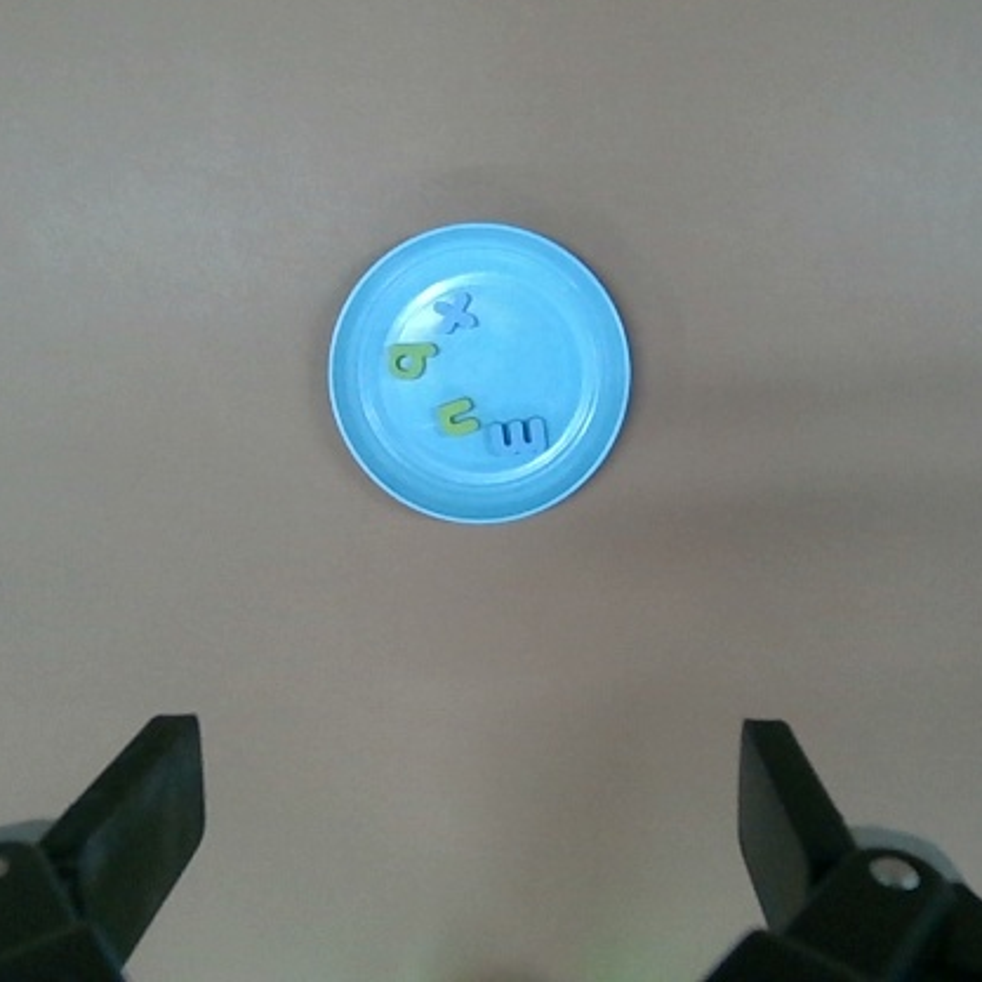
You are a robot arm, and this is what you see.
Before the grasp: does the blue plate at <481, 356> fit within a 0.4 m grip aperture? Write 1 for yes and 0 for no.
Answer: 1
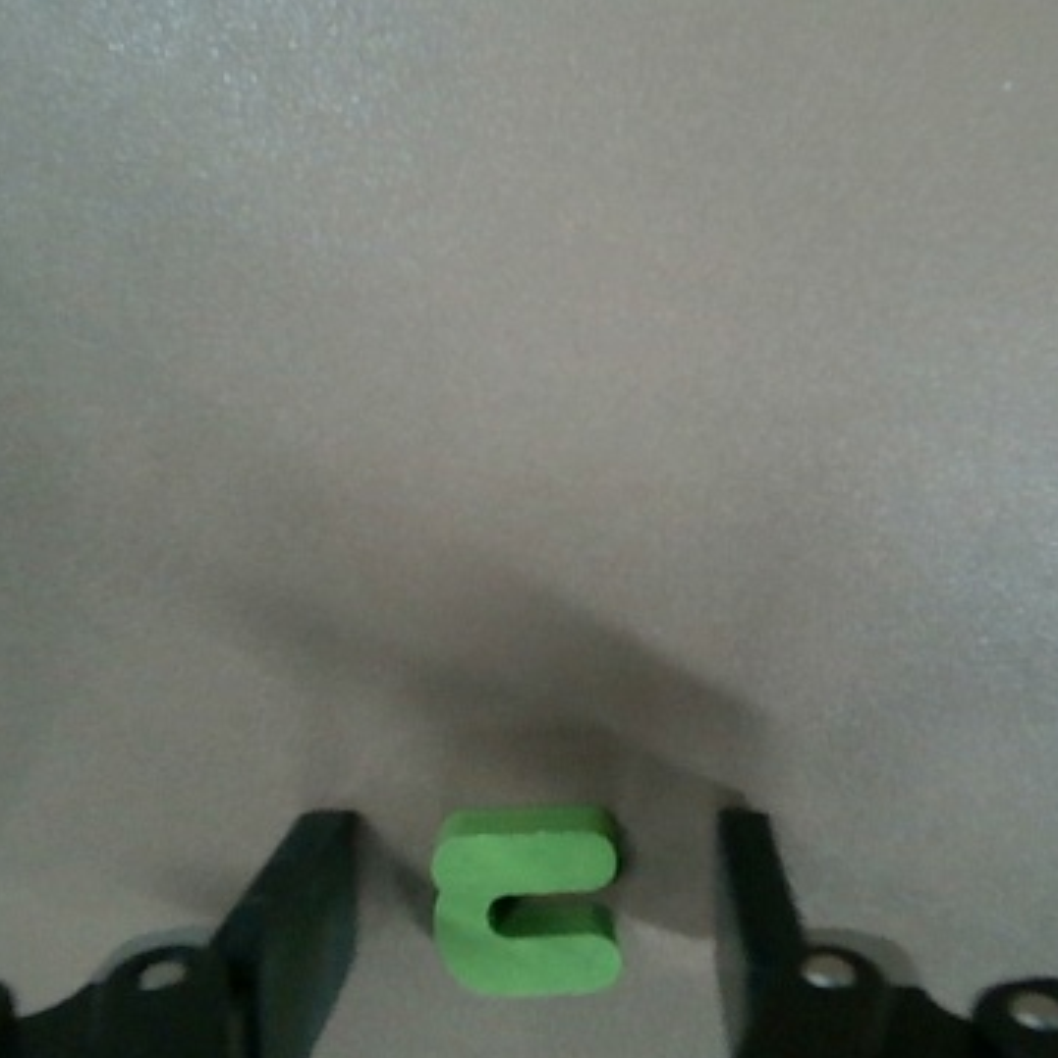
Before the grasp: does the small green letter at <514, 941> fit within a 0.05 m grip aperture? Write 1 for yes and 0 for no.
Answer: 1
